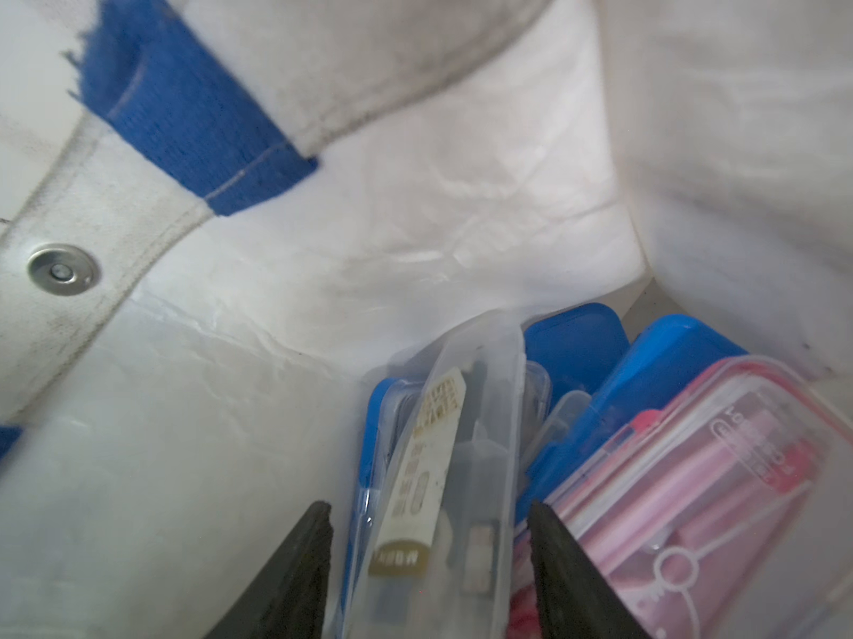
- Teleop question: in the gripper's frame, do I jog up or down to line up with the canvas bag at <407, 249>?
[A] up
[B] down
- [A] up
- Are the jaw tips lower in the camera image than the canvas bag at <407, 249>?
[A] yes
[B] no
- [A] yes
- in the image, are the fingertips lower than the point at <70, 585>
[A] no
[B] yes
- [A] no
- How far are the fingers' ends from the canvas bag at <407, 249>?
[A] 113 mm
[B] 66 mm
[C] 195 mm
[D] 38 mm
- [B] 66 mm
